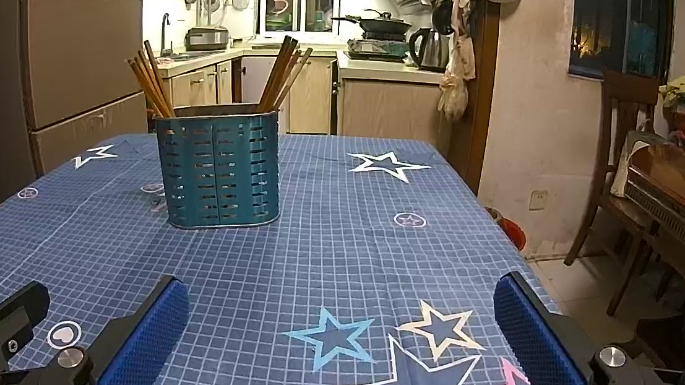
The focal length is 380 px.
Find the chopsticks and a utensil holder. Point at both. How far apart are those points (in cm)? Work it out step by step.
Chopsticks: pixel (274, 77), depth ≈ 41.8 cm
Utensil holder: pixel (218, 168), depth ≈ 43.0 cm
Offset in the image plane ≈ 12.2 cm
Depth offset = 43.0 − 41.8 = 1.2 cm
Distance = √(offset in the image plane² + depth offset²) = √(12.2² + 1.2²) = 12.3 cm
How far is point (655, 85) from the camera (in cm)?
135.1
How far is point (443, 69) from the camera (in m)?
1.717
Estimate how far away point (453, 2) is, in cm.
138.8
